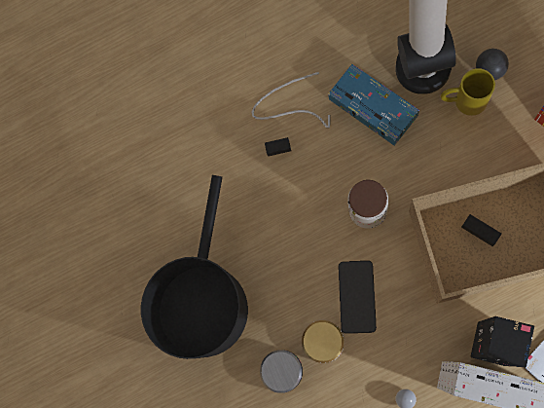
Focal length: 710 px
What's the spatial distance between the can located at x=281, y=371 and the pot located at x=195, y=300?
=> About 0.24 m apart.
Estimate the camera's range to pixel x=360, y=71.
=> Close to 1.53 m.
Determine whether the can located at x=281, y=371 is located at a distance greater than 0.6 m from the camera.
=> Yes.
Check: the pot located at x=195, y=300 nearer than 0.7 m to camera?
=> No.
Give the depth of pixel x=444, y=191 relative to the camera.
=> About 1.37 m from the camera.
